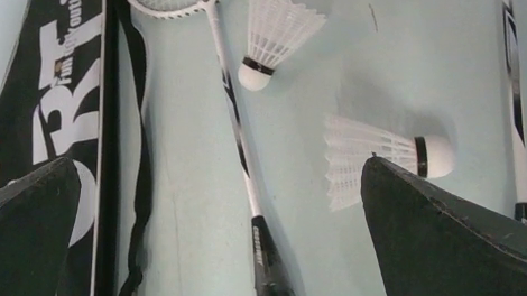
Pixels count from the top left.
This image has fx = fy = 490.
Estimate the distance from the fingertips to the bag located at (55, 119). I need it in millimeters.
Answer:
394 millimeters
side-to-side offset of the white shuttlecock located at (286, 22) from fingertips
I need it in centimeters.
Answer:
Right 5.1 centimeters
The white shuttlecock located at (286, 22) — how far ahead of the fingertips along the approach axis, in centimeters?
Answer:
19.9 centimeters
